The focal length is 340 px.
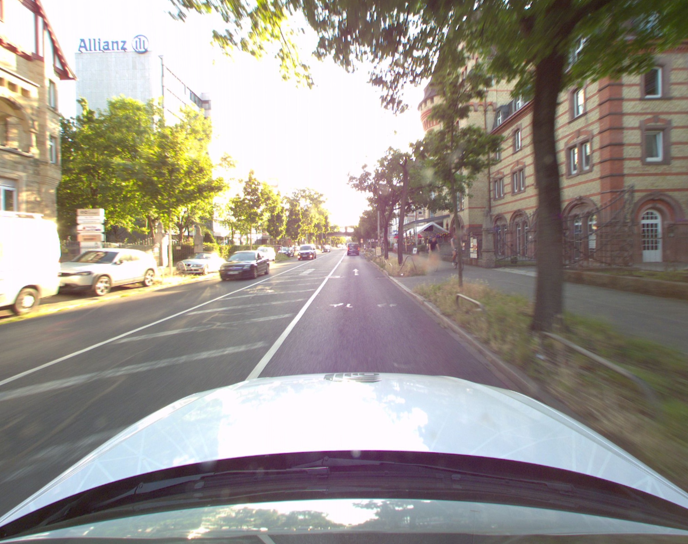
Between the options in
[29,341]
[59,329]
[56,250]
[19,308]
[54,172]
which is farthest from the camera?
[54,172]

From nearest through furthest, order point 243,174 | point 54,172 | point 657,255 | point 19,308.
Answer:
1. point 19,308
2. point 657,255
3. point 54,172
4. point 243,174

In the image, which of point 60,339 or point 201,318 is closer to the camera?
point 60,339

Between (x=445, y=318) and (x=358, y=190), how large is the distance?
2334 centimetres

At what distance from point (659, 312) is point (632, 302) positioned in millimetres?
946

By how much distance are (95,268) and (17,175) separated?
1124 cm

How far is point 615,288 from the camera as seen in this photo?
8.85 meters

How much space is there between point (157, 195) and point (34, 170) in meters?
8.16

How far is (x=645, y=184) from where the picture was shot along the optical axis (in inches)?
636

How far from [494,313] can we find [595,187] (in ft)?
53.7

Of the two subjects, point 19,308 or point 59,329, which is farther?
point 19,308

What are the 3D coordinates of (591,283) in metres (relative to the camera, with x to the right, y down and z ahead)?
(7.08, 0.30, 9.72)

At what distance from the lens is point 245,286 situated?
13452 mm

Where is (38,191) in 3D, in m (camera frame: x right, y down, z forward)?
(-16.77, -4.41, 18.46)

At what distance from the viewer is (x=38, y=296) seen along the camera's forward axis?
9.17m

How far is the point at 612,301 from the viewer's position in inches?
286

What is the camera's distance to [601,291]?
27.7ft

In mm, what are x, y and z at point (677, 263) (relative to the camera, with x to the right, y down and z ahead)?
(16276, -465, 16440)

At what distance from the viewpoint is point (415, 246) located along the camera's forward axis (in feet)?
122

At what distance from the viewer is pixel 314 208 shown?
2783 inches

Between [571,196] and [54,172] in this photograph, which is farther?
[54,172]

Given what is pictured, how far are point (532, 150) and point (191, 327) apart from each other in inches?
256

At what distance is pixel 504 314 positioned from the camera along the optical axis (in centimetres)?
573
